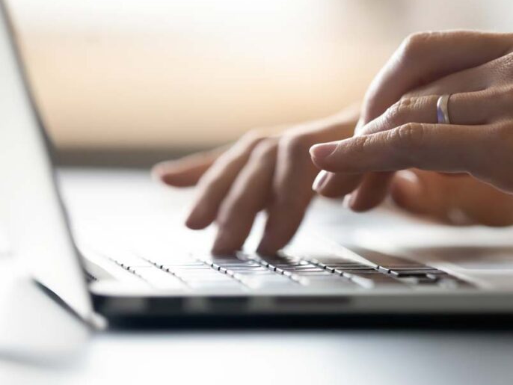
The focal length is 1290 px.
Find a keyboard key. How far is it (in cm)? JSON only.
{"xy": [327, 282], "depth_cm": 40.9}
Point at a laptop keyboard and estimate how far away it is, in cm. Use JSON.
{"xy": [278, 273], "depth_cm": 43.1}
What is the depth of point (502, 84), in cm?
47.0
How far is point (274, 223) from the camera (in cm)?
53.0
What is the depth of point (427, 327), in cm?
40.2
